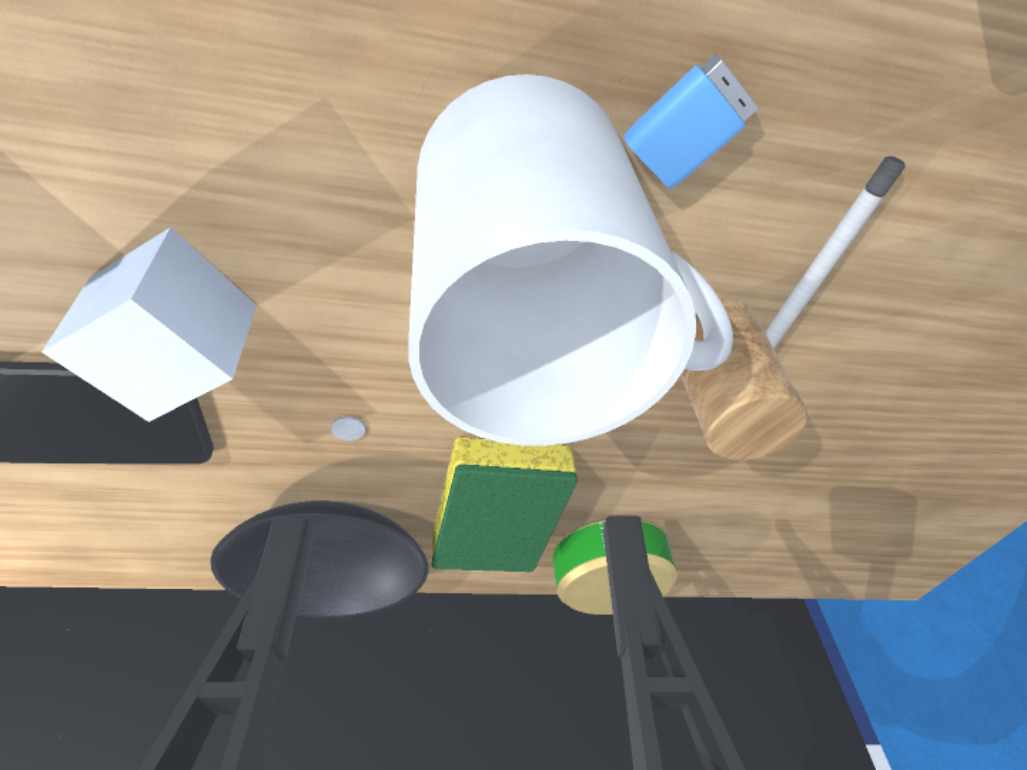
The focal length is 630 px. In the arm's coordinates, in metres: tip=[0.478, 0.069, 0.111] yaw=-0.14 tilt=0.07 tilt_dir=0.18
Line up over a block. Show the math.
Block: at (154, 328)
Spot straight below the gripper: (449, 165)
Gap right in the picture ≈ -0.112 m
Gap up in the picture ≈ -0.038 m
Picture right, in the arm's axes = (cos(yaw), sin(yaw)) = (cos(-0.14), sin(-0.14)) = (0.990, -0.140)
Picture up, in the arm's axes = (-sin(yaw), cos(yaw)) = (0.140, 0.990)
Move = gap right * picture right + gap up * picture up = -0.112 * (0.990, -0.140) + (-0.038) * (0.140, 0.990) = (-0.116, -0.022) m
Goal = tip + move = (0.478, 0.069) + (-0.116, -0.022) = (0.362, 0.047) m
Distance to move = sqrt((-0.116)^2 + (-0.022)^2) = 0.118 m
Lined up already (within 0.02 m)? 0.118 >= 0.02, so no
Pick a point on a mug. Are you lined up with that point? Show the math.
Mug: at (545, 304)
Spot straight below the gripper: (449, 165)
Gap right in the picture ≈ 0.035 m
Gap up in the picture ≈ -0.049 m
Picture right, in the arm's axes = (cos(yaw), sin(yaw)) = (cos(-0.14), sin(-0.14)) = (0.990, -0.140)
Picture up, in the arm's axes = (-sin(yaw), cos(yaw)) = (0.140, 0.990)
Move = gap right * picture right + gap up * picture up = 0.035 * (0.990, -0.140) + (-0.049) * (0.140, 0.990) = (0.028, -0.053) m
Goal = tip + move = (0.478, 0.069) + (0.028, -0.053) = (0.506, 0.016) m
Distance to move = sqrt(0.028^2 + (-0.053)^2) = 0.060 m
Lined up (within 0.02 m)? 0.060 >= 0.02, so no
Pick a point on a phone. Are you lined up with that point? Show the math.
Phone: at (89, 422)
Spot straight below the gripper: (449, 165)
Gap right in the picture ≈ -0.191 m
Gap up in the picture ≈ -0.128 m
Picture right, in the arm's axes = (cos(yaw), sin(yaw)) = (cos(-0.14), sin(-0.14)) = (0.990, -0.140)
Picture up, in the arm's axes = (-sin(yaw), cos(yaw)) = (0.140, 0.990)
Move = gap right * picture right + gap up * picture up = -0.191 * (0.990, -0.140) + (-0.128) * (0.140, 0.990) = (-0.207, -0.100) m
Goal = tip + move = (0.478, 0.069) + (-0.207, -0.100) = (0.271, -0.031) m
Distance to move = sqrt((-0.207)^2 + (-0.100)^2) = 0.230 m
Lined up (within 0.02 m)? 0.230 >= 0.02, so no
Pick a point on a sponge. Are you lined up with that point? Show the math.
Sponge: at (501, 505)
Spot straight below the gripper: (449, 165)
Gap right in the picture ≈ 0.015 m
Gap up in the picture ≈ -0.201 m
Picture right, in the arm's axes = (cos(yaw), sin(yaw)) = (cos(-0.14), sin(-0.14)) = (0.990, -0.140)
Picture up, in the arm's axes = (-sin(yaw), cos(yaw)) = (0.140, 0.990)
Move = gap right * picture right + gap up * picture up = 0.015 * (0.990, -0.140) + (-0.201) * (0.140, 0.990) = (-0.013, -0.201) m
Goal = tip + move = (0.478, 0.069) + (-0.013, -0.201) = (0.465, -0.132) m
Distance to move = sqrt((-0.013)^2 + (-0.201)^2) = 0.201 m
Lined up (within 0.02 m)? 0.201 >= 0.02, so no
